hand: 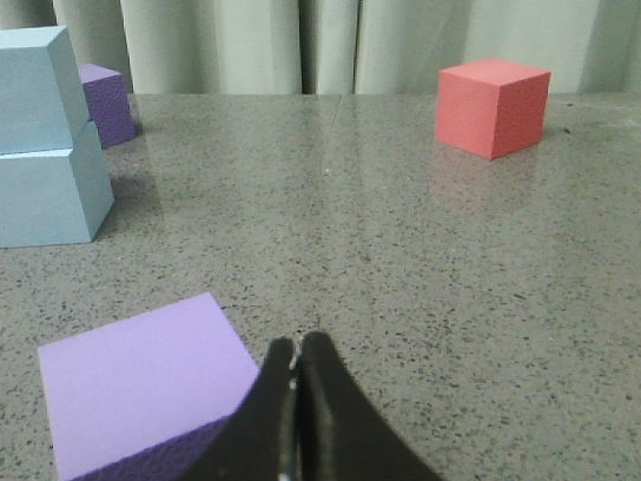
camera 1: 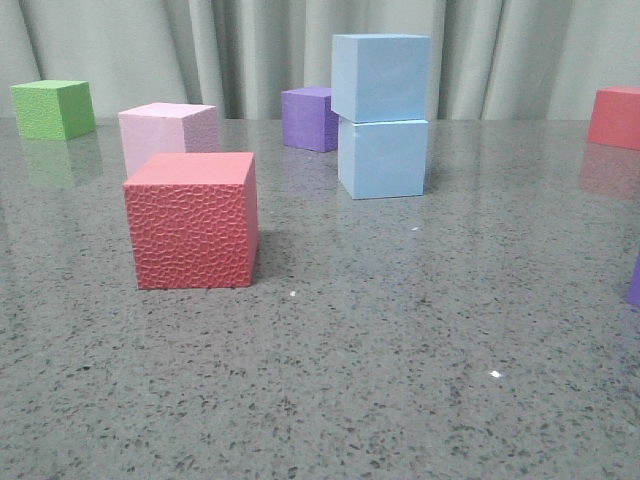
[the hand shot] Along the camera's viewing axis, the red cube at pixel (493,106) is 0.445 metres out.
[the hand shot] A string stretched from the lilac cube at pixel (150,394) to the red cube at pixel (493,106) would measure 0.358 metres.
